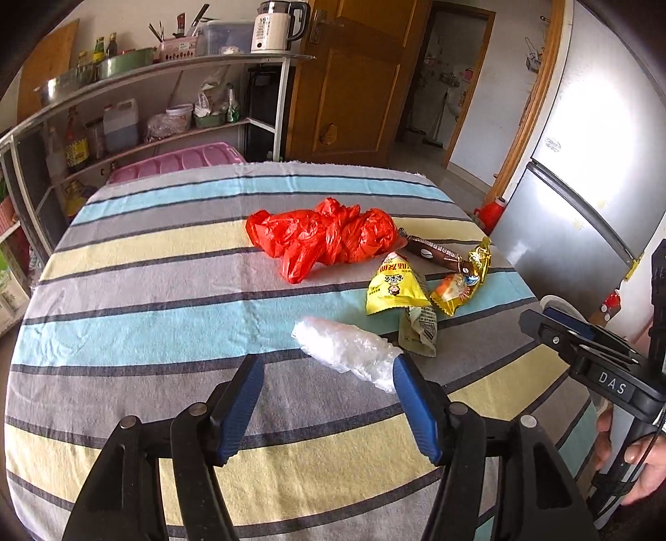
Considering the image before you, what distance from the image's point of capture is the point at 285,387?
0.145 meters

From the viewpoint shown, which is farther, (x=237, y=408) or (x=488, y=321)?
(x=488, y=321)

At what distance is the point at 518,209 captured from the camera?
0.626 meters

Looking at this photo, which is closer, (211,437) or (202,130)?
(211,437)

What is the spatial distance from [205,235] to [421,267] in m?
0.213

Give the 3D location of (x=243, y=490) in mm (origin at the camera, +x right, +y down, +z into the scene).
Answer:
(-46, 106, 99)

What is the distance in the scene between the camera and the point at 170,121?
0.727 meters

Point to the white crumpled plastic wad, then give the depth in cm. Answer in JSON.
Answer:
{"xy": [345, 351], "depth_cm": 14.4}

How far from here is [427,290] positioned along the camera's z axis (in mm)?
203

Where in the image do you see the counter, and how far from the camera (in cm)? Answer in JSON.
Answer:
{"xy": [145, 325], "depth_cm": 15.0}

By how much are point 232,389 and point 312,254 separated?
122mm

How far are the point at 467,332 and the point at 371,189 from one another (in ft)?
0.786

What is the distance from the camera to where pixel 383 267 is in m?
0.200

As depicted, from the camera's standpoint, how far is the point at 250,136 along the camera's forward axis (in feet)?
3.533

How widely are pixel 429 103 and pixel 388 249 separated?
3657mm

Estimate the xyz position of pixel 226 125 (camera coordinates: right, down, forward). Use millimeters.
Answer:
(-468, -746, 905)

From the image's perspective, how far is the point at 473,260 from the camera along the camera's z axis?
0.241 metres

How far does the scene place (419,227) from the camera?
29.4cm
